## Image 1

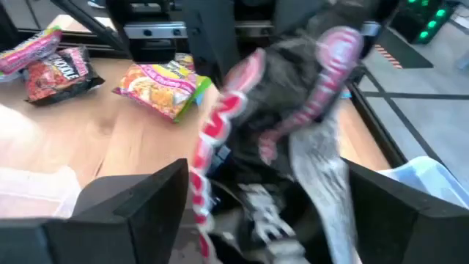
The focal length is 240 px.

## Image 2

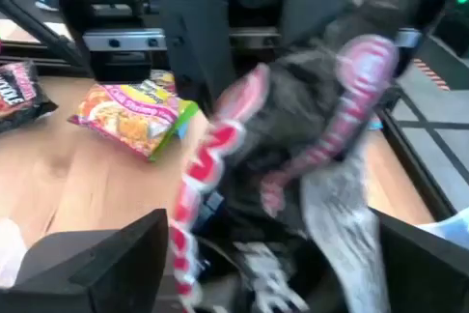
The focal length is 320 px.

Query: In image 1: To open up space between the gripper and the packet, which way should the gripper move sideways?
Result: right
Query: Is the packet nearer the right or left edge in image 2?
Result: left
